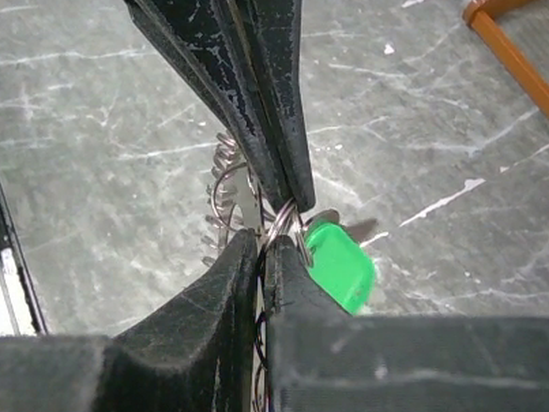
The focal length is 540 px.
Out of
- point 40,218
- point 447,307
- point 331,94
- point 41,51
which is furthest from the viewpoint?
point 41,51

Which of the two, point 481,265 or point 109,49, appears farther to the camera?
point 109,49

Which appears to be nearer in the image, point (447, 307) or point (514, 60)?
point (447, 307)

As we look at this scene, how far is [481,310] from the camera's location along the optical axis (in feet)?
1.571

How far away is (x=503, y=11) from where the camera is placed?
59.3 centimetres

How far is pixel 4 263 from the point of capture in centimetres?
51.5

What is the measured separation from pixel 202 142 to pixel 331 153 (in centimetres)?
13.4

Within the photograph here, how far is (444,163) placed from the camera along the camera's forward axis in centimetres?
53.4

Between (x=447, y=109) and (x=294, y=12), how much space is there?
1.570 ft

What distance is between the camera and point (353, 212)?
0.519 meters

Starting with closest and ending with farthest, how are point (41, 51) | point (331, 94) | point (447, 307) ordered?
point (447, 307)
point (331, 94)
point (41, 51)

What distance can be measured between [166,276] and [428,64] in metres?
0.356

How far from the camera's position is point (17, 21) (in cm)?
62.8

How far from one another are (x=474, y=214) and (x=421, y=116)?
4.61 inches

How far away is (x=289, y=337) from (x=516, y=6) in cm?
66.3

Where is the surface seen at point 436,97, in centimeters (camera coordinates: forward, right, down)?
(56.2, 17.3, -11.6)

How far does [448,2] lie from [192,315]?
0.618 metres

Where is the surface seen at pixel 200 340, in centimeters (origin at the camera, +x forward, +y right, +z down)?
(7.9, -1.1, 1.9)

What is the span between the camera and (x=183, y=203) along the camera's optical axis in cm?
53.0

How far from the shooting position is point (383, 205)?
0.520 meters

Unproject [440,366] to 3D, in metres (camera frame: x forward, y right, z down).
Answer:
(0.039, 0.012, 0.012)

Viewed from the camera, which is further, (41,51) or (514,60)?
(41,51)

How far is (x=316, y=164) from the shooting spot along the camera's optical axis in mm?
540
